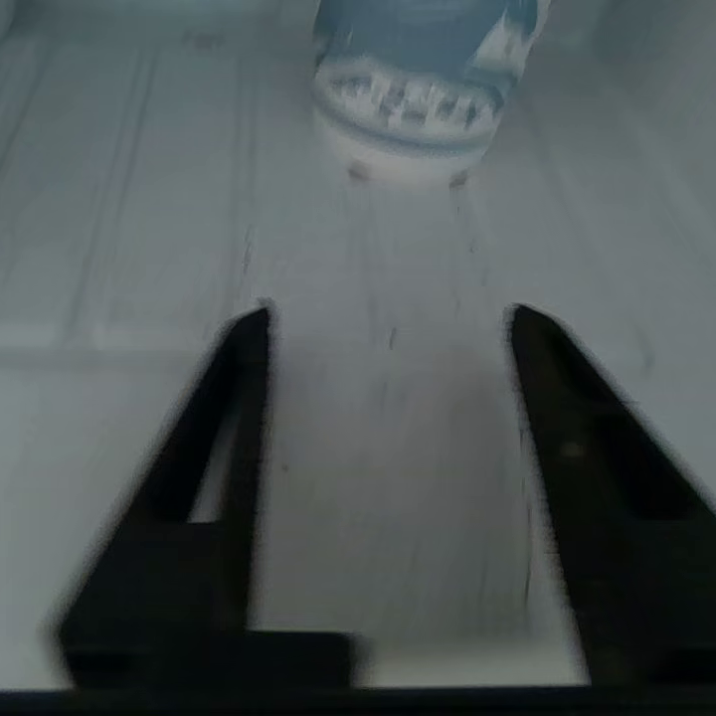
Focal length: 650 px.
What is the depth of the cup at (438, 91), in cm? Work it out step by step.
Physical size ≈ 5.2 cm
Opposite edges: (312, 91), (510, 91)
Size in pixels = 510 − 312 = 198 px
Distance from the camera = focal length × physical size ÷ size in pixels = 650 × 5.2 ÷ 198 = 17.1 cm
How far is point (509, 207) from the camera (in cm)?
17.8
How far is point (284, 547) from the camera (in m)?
0.11
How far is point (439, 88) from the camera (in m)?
0.15
